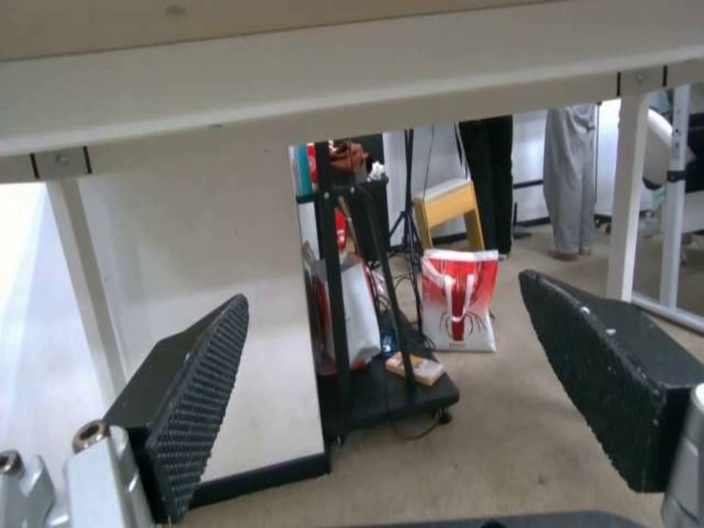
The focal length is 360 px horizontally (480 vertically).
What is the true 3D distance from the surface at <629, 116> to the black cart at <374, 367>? Approximately 34.7in.
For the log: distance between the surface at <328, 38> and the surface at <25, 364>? Approximately 38.1in.
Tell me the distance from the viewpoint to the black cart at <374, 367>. Approximately 49.4in.
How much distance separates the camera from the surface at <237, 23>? Approximately 9.4in.
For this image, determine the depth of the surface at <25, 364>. Approximately 32.1in.
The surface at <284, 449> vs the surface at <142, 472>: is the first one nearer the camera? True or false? False.
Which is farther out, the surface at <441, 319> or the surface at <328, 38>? The surface at <441, 319>.
